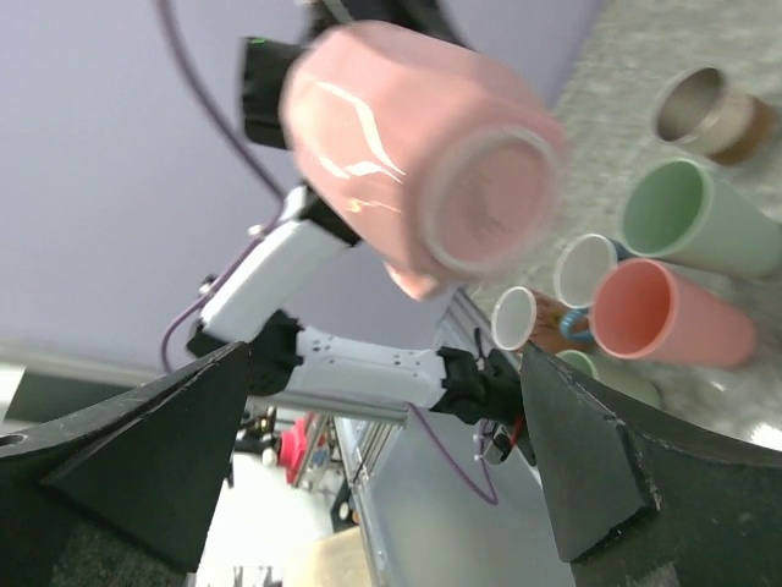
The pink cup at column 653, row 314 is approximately 7 cm in width.
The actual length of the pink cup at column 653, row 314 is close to 14 cm.
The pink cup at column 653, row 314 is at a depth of 45 cm.
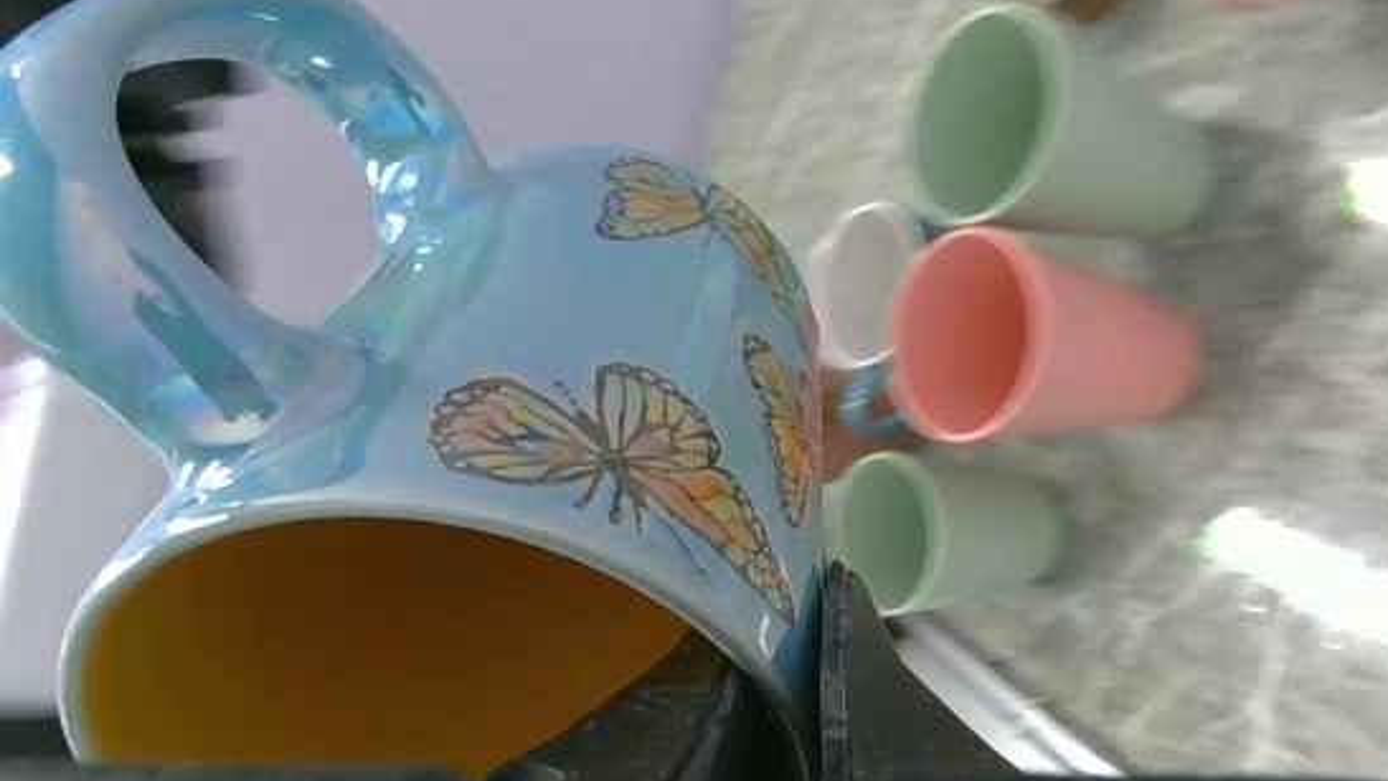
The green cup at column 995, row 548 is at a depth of 48 cm.
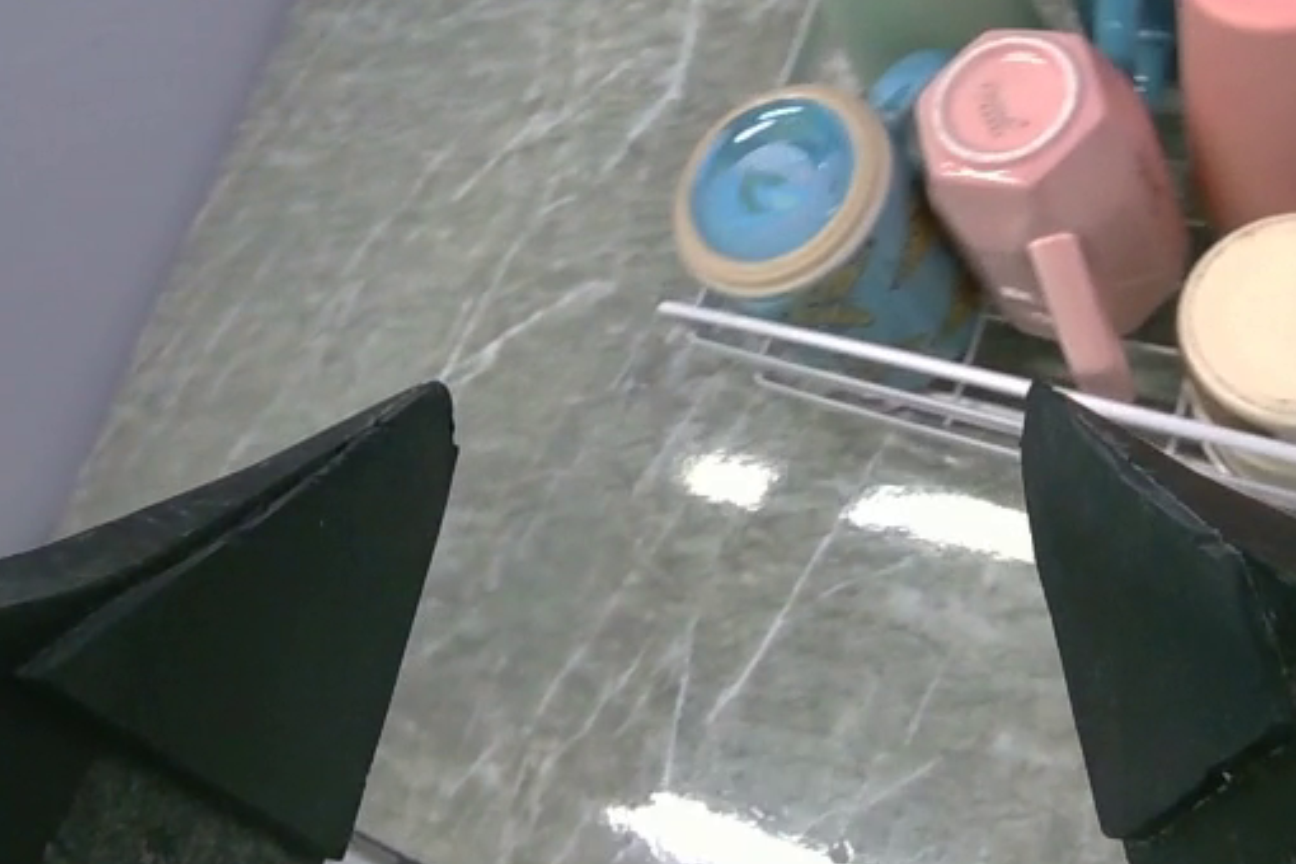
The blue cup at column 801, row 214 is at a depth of 33 cm.
